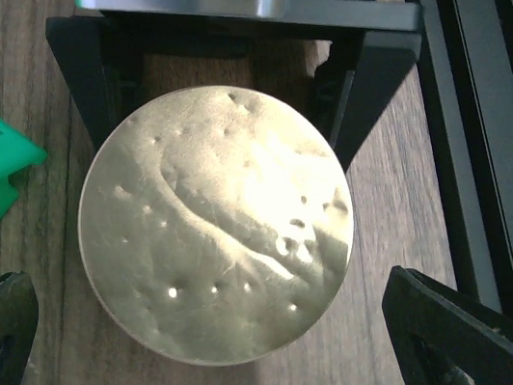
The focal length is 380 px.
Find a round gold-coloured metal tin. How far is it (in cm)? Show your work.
Pixel: (215, 231)
Endpoints: (78, 226), (353, 226)
Apparent size = 353 - 78 = 275 px
Actual size ~ 8.1 cm
Distance = focal length * actual size / apparent size = 380 * 8.1 / 275 = 11.2 cm
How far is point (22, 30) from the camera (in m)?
0.20
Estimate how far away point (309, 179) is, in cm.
11.4
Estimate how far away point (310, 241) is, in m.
0.11
